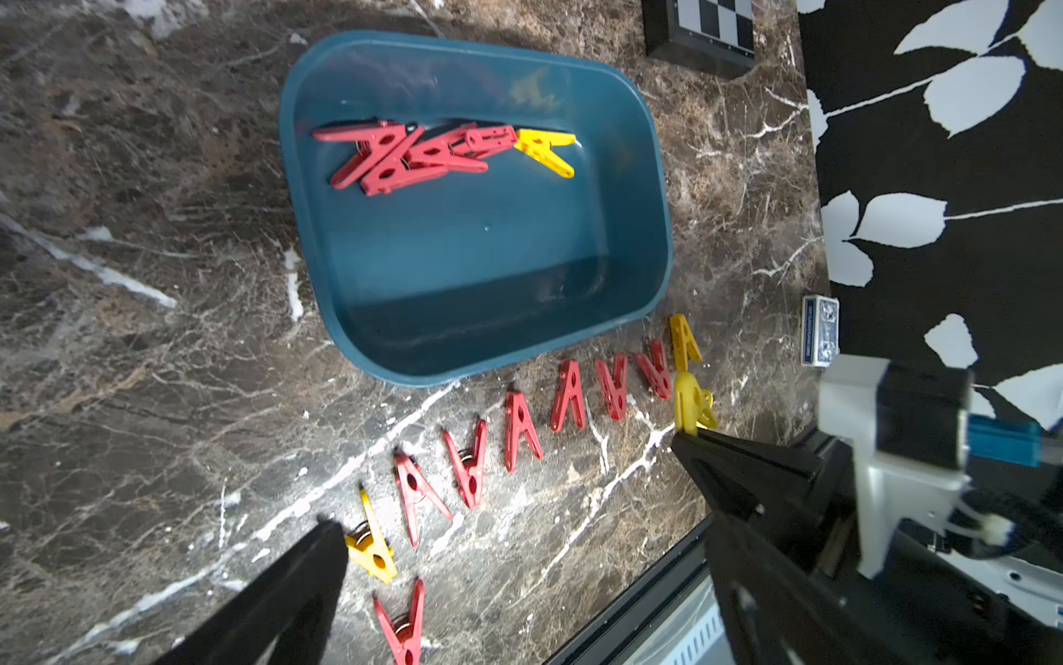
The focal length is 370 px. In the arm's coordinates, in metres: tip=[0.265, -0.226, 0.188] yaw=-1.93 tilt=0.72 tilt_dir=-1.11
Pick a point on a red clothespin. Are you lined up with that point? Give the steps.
Red clothespin: at (415, 488)
Spot straight below the gripper: (385, 415)
Gap right in the picture: about 0.018 m
Gap up in the picture: about -0.045 m
Picture right, in the arm's axes = (cos(yaw), sin(yaw)) = (cos(-1.93), sin(-1.93)) = (-0.352, -0.936)
Picture up, in the arm's axes = (-sin(yaw), cos(yaw)) = (0.936, -0.352)
Move = gap right * picture right + gap up * picture up = 0.018 * (-0.352, -0.936) + (-0.045) * (0.936, -0.352) = (-0.048, -0.001) m
Target = tip + move = (0.265, -0.226) + (-0.048, -0.001) = (0.217, -0.227) m
Length of the move = sqrt((-0.048)^2 + (-0.001)^2) = 0.048 m
Lined up (within 0.02 m)? 0.048 >= 0.02, so no
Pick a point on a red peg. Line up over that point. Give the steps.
Red peg: at (518, 419)
Spot straight below the gripper: (385, 415)
Gap right in the picture: about 0.092 m
Gap up in the picture: about -0.010 m
Picture right, in the arm's axes = (cos(yaw), sin(yaw)) = (cos(-1.93), sin(-1.93)) = (-0.352, -0.936)
Picture up, in the arm's axes = (-sin(yaw), cos(yaw)) = (0.936, -0.352)
Move = gap right * picture right + gap up * picture up = 0.092 * (-0.352, -0.936) + (-0.010) * (0.936, -0.352) = (-0.042, -0.083) m
Target = tip + move = (0.265, -0.226) + (-0.042, -0.083) = (0.223, -0.309) m
Length of the move = sqrt((-0.042)^2 + (-0.083)^2) = 0.093 m
Lined up already (within 0.02 m)? 0.093 >= 0.02, so no
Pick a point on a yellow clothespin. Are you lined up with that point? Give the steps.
Yellow clothespin: at (537, 142)
Spot straight below the gripper: (385, 415)
Gap right in the picture: about 0.109 m
Gap up in the picture: about 0.190 m
Picture right, in the arm's axes = (cos(yaw), sin(yaw)) = (cos(-1.93), sin(-1.93)) = (-0.352, -0.936)
Picture up, in the arm's axes = (-sin(yaw), cos(yaw)) = (0.936, -0.352)
Move = gap right * picture right + gap up * picture up = 0.109 * (-0.352, -0.936) + 0.190 * (0.936, -0.352) = (0.139, -0.169) m
Target = tip + move = (0.265, -0.226) + (0.139, -0.169) = (0.404, -0.395) m
Length of the move = sqrt(0.139^2 + (-0.169)^2) = 0.219 m
Lined up (within 0.02 m)? 0.219 >= 0.02, so no
